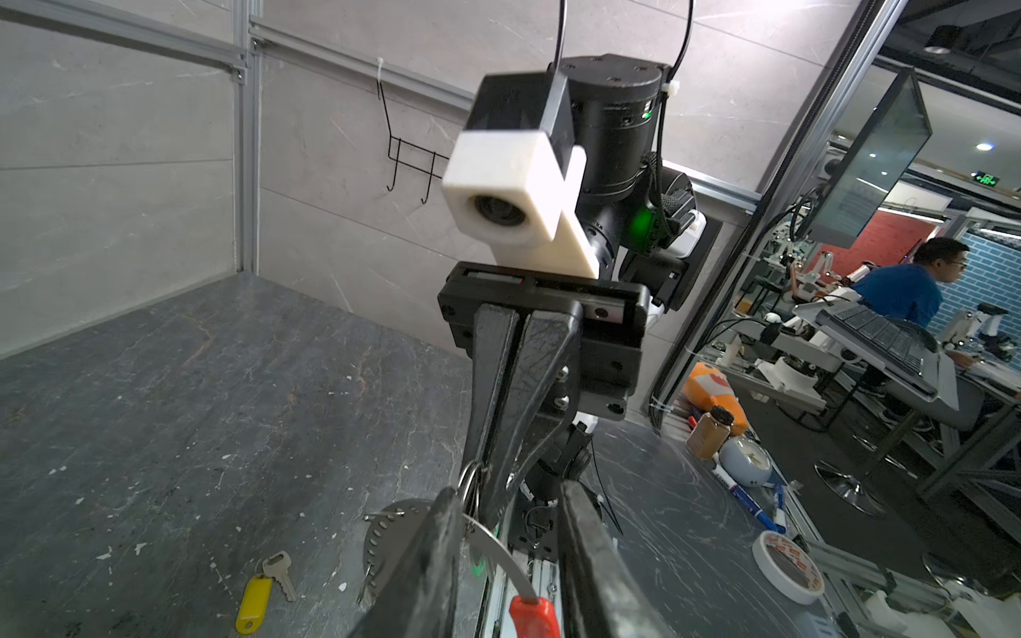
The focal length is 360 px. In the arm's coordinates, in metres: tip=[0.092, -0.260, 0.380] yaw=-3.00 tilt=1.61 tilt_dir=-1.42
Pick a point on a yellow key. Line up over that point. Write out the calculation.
Yellow key: pixel (255, 597)
Spot straight below the gripper: below the picture
Gap right in the picture ~ -0.159 m
Gap up in the picture ~ 0.151 m
Picture right, in the arm's axes = (cos(yaw), sin(yaw)) = (cos(-3.00), sin(-3.00)) = (-0.990, -0.141)
Picture up, in the arm's axes = (-sin(yaw), cos(yaw)) = (0.141, -0.990)
Move = gap right * picture right + gap up * picture up = -0.159 * (-0.990, -0.141) + 0.151 * (0.141, -0.990) = (0.179, -0.127) m
Target = tip + move = (0.092, -0.260) + (0.179, -0.127) = (0.271, -0.387) m
Distance to move = sqrt(0.179**2 + (-0.127)**2) = 0.219 m
Lined up already (within 0.02 m)? 0.219 >= 0.02, so no
